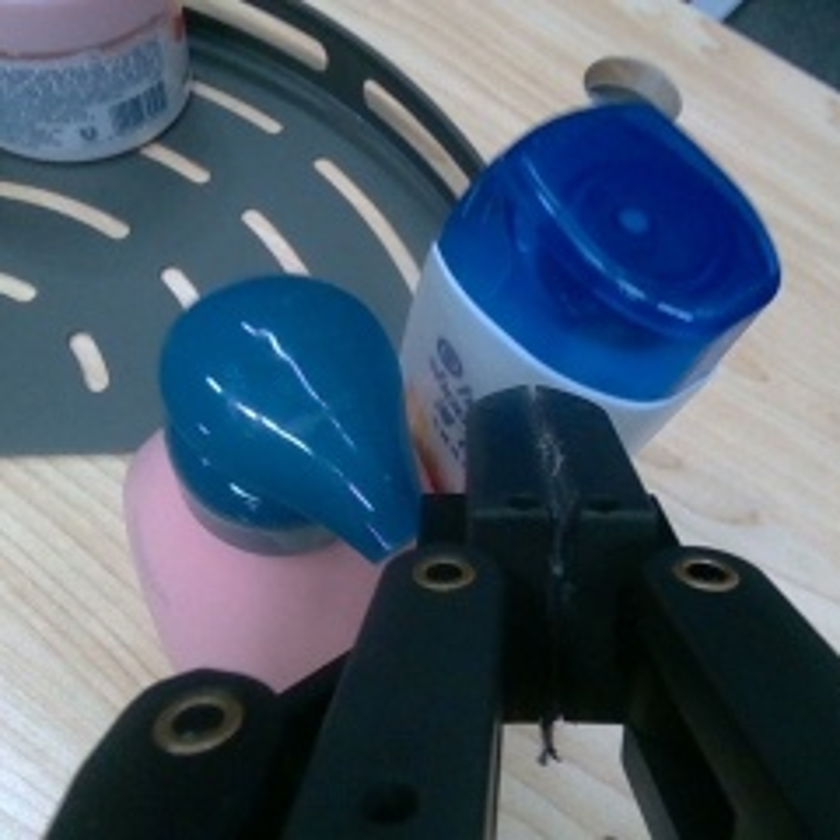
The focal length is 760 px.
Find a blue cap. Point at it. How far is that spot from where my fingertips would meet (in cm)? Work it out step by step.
Where the fingertips would meet: pixel (514, 463), depth ≈ 11.2 cm
Blue cap: pixel (610, 246), depth ≈ 10.3 cm
Forward = object depth − fingertip depth = 10.3 − 11.2 = -0.9 cm
Right of the fingertips ≈ 1.2 cm
Down from the fingertips ≈ -3.0 cm
Straight-line distance = √(forward² + right² + down²) = √((-0.9)² + 1.2² + (-3.0)²) = 3.4 cm
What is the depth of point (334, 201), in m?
0.308
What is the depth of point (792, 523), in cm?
27.9
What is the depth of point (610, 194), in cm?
10.6
